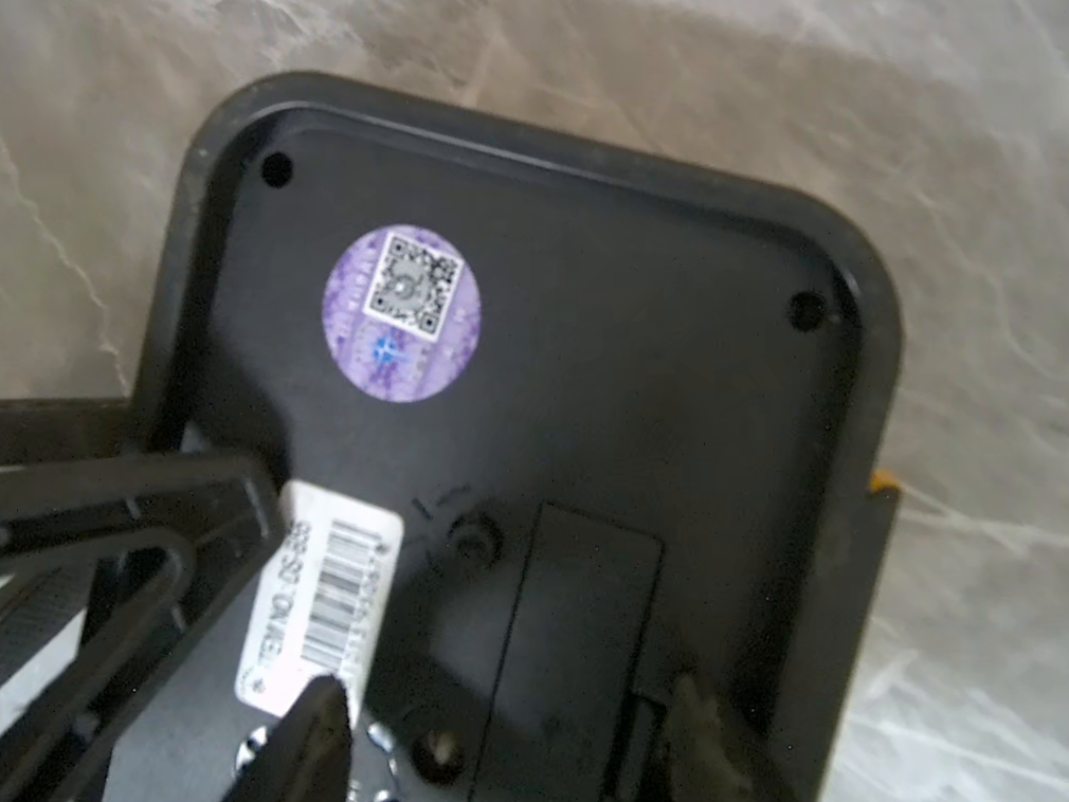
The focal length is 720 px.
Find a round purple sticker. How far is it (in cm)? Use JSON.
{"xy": [401, 302], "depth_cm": 10.1}
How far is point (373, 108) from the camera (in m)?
0.098
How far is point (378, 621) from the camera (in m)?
0.101
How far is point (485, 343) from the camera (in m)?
0.099
